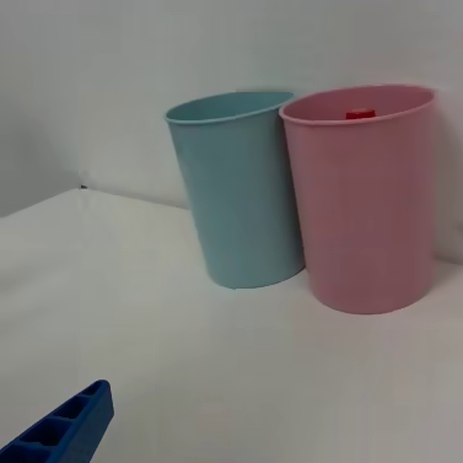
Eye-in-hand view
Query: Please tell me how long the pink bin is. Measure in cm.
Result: It's 26.4 centimetres long.
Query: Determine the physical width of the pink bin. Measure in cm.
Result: Just about 14.6 centimetres.
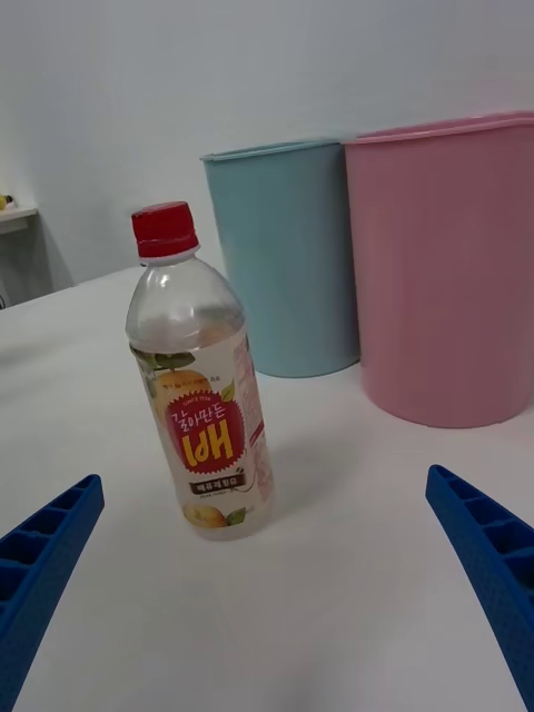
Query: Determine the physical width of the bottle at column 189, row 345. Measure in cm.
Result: Just about 6.2 centimetres.
